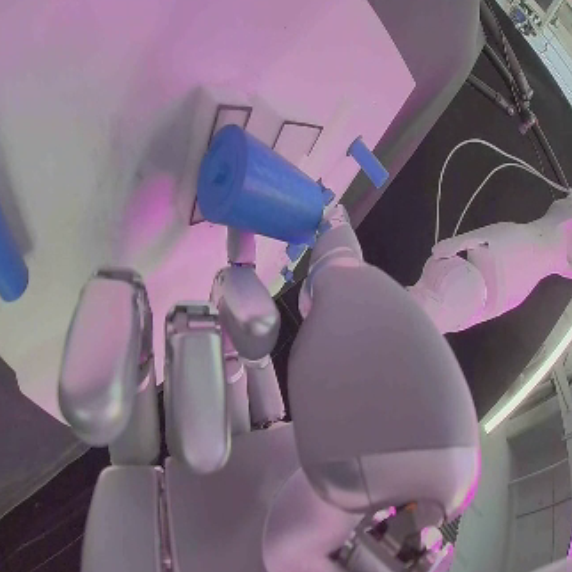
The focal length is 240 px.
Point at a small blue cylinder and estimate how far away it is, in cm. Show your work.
Pixel: (368, 162)
Endpoints: (353, 143), (385, 184)
Size in the image = sqrt((385 - 353)^2 + (184 - 143)^2) = 52 px
True size: about 4.3 cm
Depth = focal length * true size / size in the image = 240 * 4.3 / 52 = 19.8 cm
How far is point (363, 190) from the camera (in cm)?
45.1
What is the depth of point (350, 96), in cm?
16.1
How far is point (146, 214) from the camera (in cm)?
10.3
